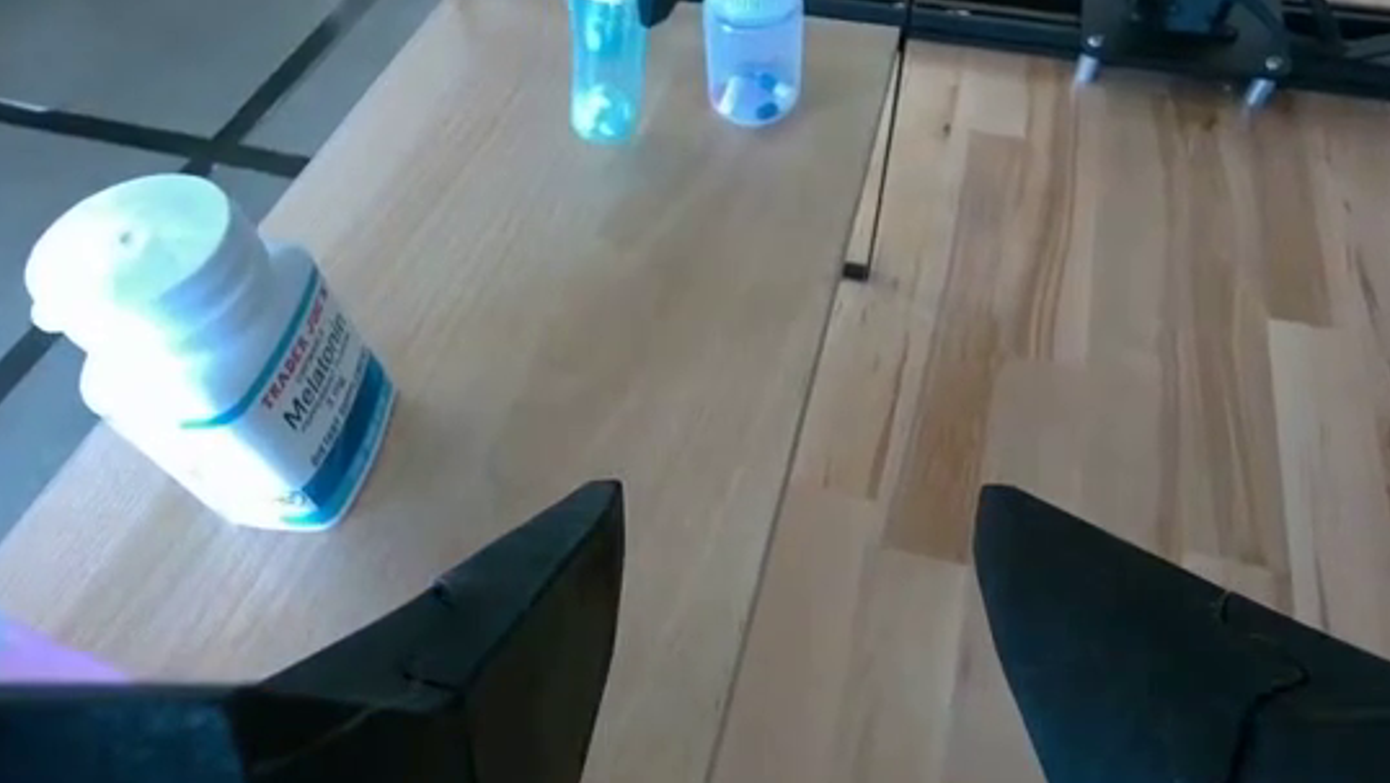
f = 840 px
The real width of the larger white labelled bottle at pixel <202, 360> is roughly 6 cm.
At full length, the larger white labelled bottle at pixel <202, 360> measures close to 9 cm.
